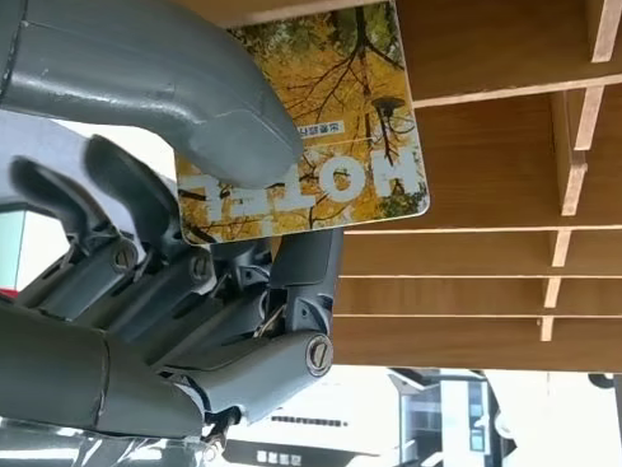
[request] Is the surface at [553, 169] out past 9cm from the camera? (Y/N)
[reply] Y
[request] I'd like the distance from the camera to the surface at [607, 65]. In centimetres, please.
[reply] 12.6cm
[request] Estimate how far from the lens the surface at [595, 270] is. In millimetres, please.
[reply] 183mm
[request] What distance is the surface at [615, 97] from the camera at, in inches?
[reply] 6.8in
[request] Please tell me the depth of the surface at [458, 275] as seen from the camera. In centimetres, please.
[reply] 19.9cm
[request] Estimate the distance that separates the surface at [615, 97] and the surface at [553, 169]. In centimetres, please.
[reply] 2.8cm
